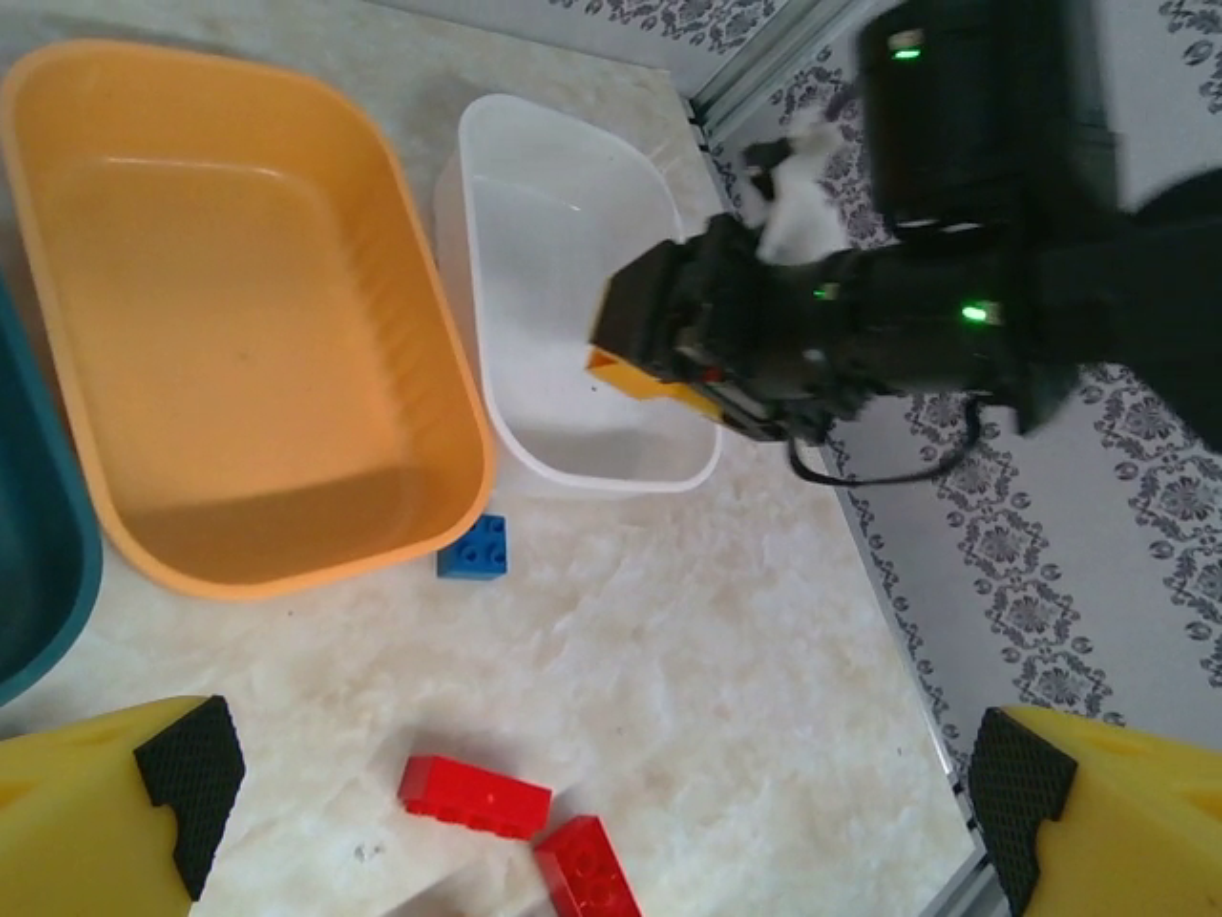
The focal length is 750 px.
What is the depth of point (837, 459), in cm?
70.6
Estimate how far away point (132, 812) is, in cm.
7.5
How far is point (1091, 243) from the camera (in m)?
0.198
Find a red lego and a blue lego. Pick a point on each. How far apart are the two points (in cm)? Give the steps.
Red lego: at (451, 791), depth: about 33.0 cm
Blue lego: at (478, 554), depth: about 38.5 cm
Difference across the image: about 9.8 cm
Depth difference = 38.5 - 33.0 = 5.5 cm
Total distance = sqrt(difference across the image^2 + depth difference^2) = sqrt(9.8^2 + 5.5^2) = 11.2 cm
